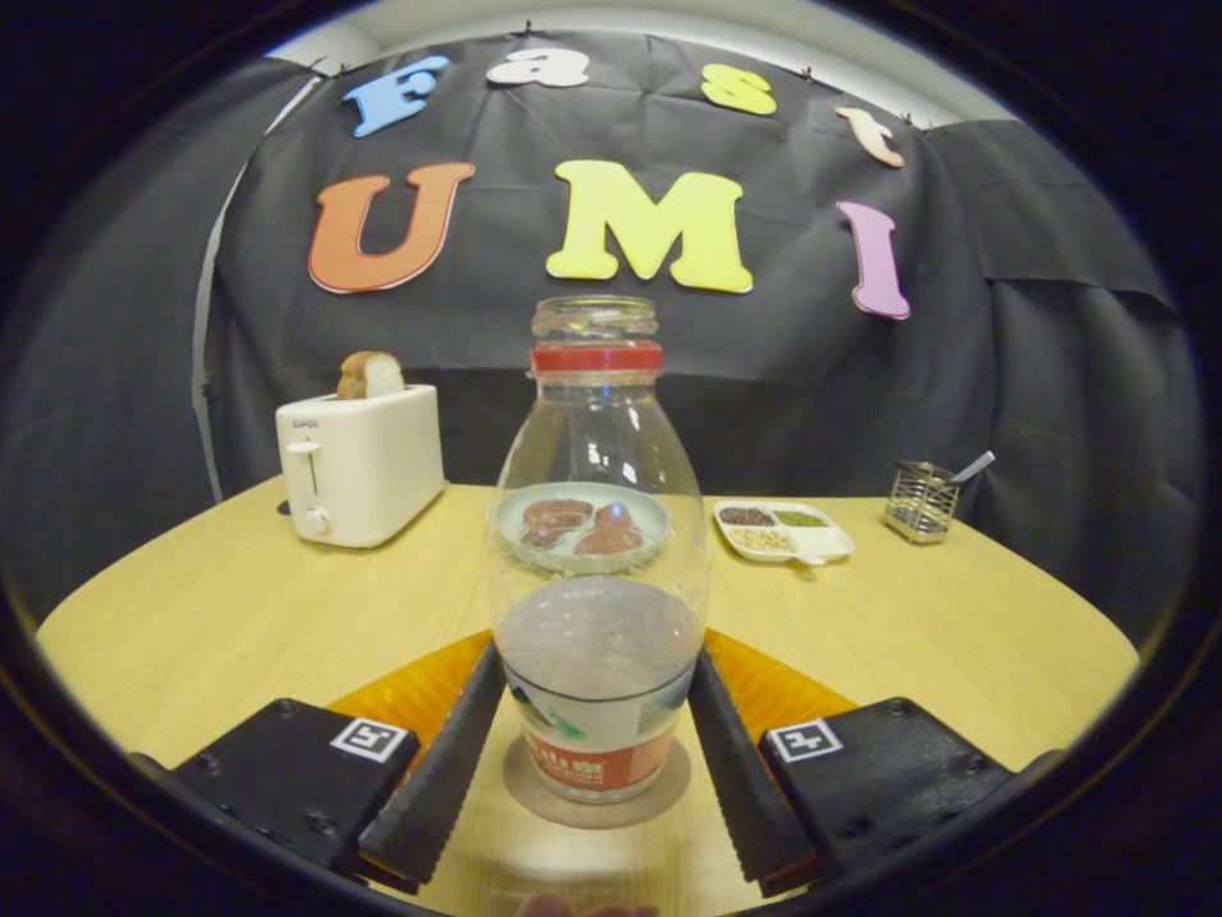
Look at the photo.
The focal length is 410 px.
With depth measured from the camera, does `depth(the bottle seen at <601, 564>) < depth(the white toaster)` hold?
yes

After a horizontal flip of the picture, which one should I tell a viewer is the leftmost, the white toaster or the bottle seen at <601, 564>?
the bottle

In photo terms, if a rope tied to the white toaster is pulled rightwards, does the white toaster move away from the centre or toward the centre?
toward the centre

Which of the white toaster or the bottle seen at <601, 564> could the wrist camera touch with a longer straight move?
the white toaster

